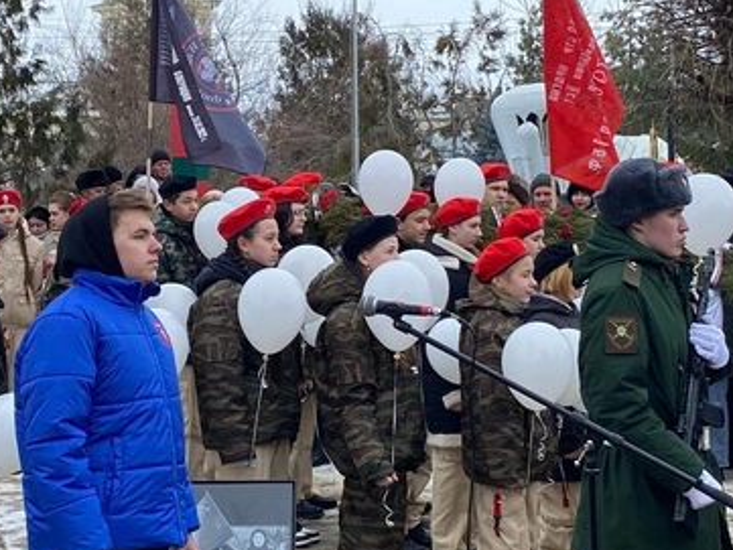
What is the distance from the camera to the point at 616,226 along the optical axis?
5.01m

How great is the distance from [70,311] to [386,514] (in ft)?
8.32

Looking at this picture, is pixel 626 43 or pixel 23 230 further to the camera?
pixel 626 43

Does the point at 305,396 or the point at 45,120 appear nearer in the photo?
the point at 305,396

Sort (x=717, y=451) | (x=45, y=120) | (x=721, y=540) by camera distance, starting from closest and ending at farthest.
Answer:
(x=721, y=540) < (x=717, y=451) < (x=45, y=120)

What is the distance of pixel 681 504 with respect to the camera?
4.80 m

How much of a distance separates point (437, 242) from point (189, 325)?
1797mm

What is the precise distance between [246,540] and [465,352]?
5.69ft

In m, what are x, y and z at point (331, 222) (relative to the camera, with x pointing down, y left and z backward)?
(-0.36, 0.23, -10.18)

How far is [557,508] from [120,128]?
26.5 meters

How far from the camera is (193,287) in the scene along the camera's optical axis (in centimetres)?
815

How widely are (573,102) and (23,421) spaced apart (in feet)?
26.4

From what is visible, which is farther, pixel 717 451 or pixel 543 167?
pixel 543 167

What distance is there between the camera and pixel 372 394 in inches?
247

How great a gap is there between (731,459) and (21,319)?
5371mm

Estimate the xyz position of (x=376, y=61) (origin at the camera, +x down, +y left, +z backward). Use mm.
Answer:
(-5365, -259, -37612)

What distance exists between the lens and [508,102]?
1717 centimetres

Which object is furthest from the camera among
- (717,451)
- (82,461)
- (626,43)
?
(626,43)

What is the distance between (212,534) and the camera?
5.60 m

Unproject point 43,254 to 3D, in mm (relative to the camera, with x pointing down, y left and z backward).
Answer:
(-157, 2553, -11708)

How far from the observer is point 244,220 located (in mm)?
7280

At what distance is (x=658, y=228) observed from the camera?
497 cm

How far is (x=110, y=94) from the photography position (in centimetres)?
3389
